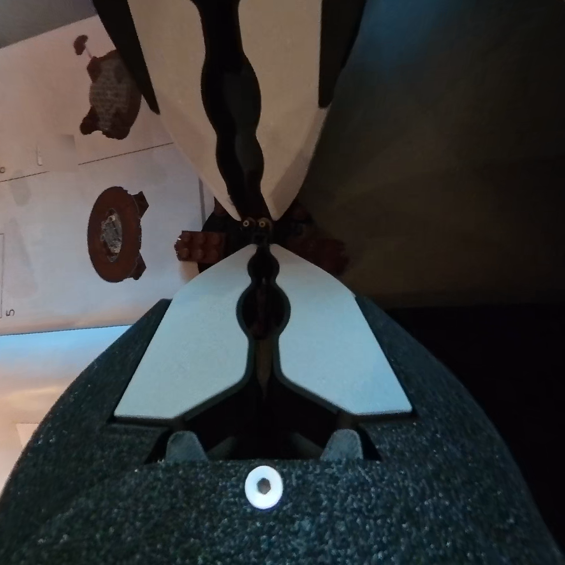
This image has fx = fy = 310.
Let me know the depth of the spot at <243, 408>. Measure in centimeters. approximately 7.3 centimeters
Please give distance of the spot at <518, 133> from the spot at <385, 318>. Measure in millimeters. approximately 121 millimeters
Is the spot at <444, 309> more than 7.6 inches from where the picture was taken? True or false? false
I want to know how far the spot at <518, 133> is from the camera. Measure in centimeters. approximately 14.4 centimeters
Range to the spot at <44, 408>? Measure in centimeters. approximately 17.3 centimeters
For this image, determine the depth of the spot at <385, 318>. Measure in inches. approximately 3.6 inches
